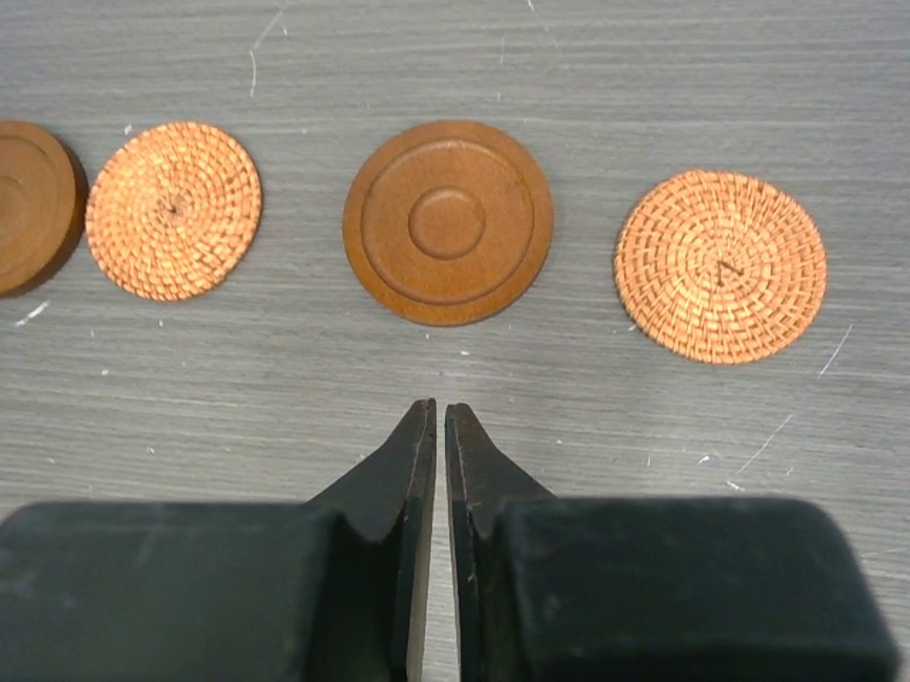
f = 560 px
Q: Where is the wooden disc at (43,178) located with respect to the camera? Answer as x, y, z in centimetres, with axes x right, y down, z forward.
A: [-23.8, -10.0, 32.6]
